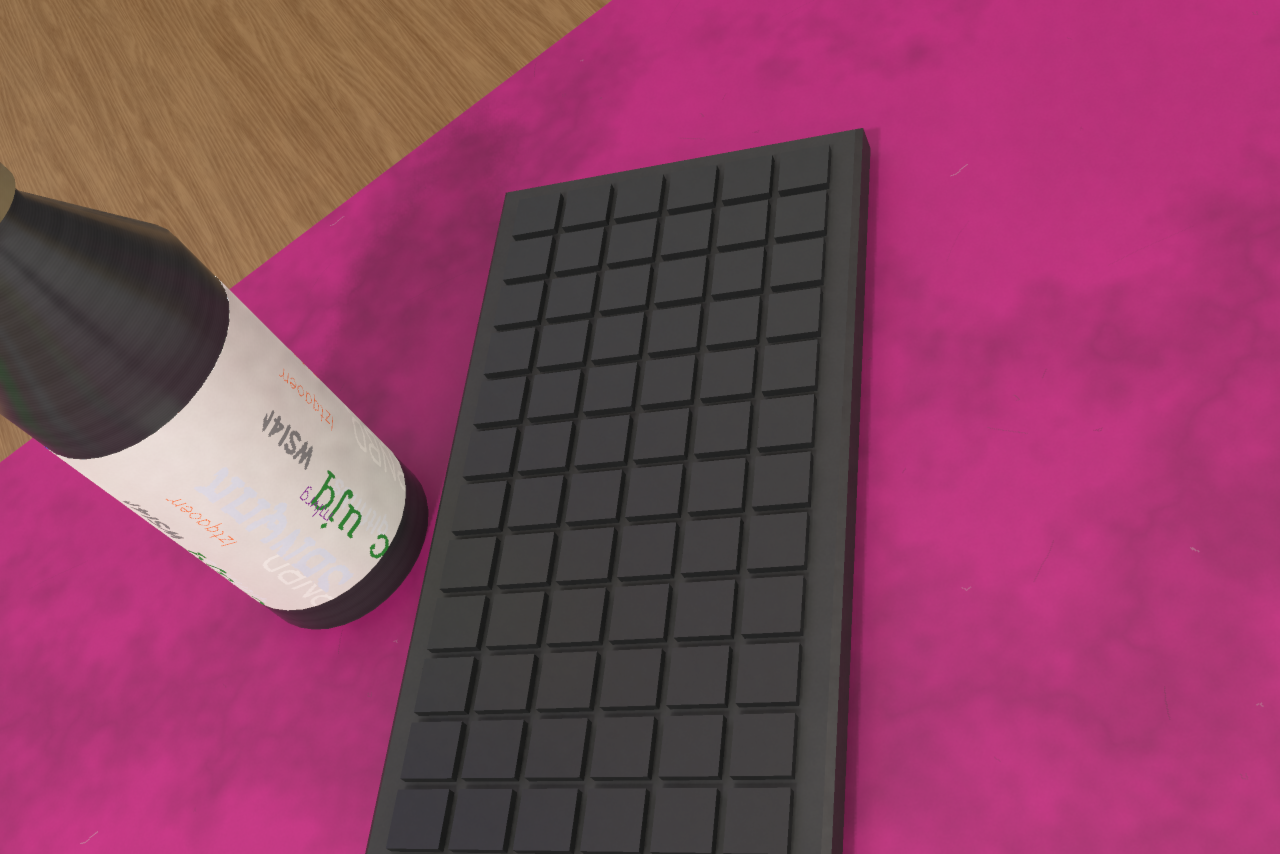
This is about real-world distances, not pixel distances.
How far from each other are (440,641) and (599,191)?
16.5cm

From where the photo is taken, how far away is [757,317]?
422 millimetres

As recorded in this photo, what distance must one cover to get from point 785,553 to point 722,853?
0.08 m

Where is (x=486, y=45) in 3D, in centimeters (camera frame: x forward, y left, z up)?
(210.5, 23.0, 57.3)

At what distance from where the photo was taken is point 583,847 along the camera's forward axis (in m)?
0.35

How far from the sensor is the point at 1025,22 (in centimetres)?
46.7

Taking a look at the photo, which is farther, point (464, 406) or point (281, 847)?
point (464, 406)

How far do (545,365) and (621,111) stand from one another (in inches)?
4.94

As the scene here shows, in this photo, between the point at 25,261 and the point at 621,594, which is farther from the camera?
the point at 621,594

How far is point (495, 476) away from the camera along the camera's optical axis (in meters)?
0.43

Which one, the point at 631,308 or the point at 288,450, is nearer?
the point at 288,450

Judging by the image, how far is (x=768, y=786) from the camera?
1.136 feet

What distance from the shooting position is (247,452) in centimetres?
37.7

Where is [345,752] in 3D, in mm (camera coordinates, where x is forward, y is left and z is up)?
(415, 87, -96)

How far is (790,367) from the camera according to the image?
40.7cm

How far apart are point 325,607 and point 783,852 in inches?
6.68

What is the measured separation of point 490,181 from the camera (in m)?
0.53
